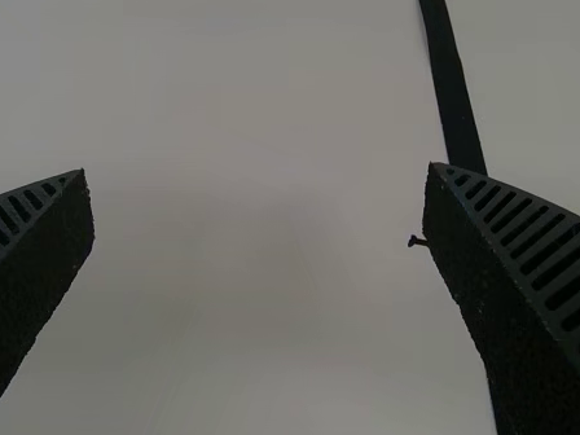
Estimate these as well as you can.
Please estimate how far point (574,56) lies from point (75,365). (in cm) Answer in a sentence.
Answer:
Point (75,365) lies at a distance from point (574,56) of about 42.2cm.
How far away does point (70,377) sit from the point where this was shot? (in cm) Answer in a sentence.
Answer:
The camera sees point (70,377) at a depth of 26.7cm.
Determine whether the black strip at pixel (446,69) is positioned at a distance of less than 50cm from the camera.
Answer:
yes
